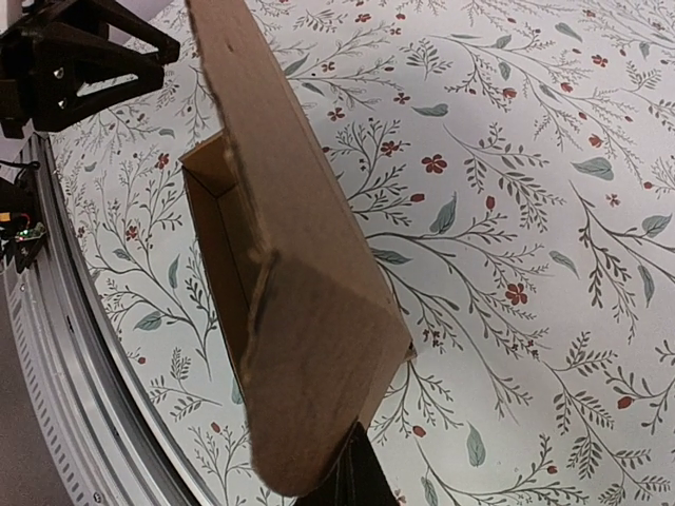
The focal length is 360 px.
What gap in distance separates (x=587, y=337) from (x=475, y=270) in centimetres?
8.5

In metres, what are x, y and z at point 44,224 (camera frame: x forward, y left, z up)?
(0.351, 0.375, 0.034)

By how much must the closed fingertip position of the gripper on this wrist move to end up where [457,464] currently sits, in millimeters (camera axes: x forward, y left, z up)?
(82, -67, -71)

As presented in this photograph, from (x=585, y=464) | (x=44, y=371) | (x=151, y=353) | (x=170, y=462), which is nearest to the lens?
(x=585, y=464)

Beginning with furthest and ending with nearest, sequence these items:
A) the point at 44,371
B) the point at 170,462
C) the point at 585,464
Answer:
the point at 44,371 → the point at 170,462 → the point at 585,464

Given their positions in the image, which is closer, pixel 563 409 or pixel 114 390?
pixel 563 409

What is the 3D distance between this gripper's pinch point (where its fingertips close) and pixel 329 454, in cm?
2.3

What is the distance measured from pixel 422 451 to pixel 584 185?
8.04 inches

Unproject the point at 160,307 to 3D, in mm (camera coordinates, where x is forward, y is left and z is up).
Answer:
(263, 143, -45)

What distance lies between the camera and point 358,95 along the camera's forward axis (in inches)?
11.03

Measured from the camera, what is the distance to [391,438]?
191 mm

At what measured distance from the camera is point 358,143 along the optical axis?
0.26 metres

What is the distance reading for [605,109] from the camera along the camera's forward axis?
218 millimetres

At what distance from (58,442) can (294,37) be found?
48.5 cm

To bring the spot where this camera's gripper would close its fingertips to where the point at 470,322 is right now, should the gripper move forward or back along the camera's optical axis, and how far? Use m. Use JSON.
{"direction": "forward", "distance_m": 0.108}

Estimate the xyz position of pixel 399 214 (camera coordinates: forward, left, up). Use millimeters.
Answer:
(236, -40, 24)

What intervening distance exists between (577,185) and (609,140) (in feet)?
0.18

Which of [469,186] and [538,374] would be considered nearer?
[538,374]

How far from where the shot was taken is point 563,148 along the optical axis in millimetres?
219

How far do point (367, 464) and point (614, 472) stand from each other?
19.7 cm

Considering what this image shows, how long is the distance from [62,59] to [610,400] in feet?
1.19

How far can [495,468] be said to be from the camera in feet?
0.55

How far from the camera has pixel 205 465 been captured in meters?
0.21

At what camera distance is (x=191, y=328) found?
0.25 metres

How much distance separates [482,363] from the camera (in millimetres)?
192

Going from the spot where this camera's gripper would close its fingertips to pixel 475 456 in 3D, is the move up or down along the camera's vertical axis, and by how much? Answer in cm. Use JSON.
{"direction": "down", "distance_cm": 6.6}

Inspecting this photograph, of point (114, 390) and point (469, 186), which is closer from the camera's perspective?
point (469, 186)
